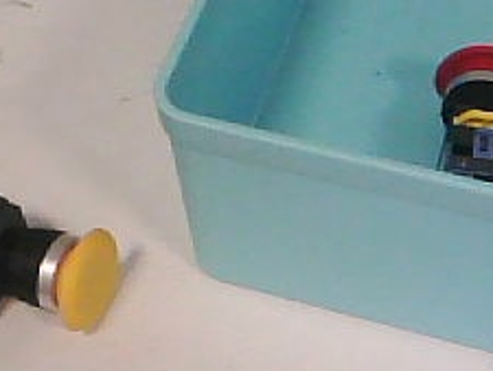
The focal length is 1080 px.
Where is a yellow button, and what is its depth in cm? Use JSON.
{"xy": [88, 273], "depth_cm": 39.1}
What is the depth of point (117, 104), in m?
0.472
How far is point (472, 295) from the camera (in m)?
0.373
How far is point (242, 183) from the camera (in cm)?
35.5
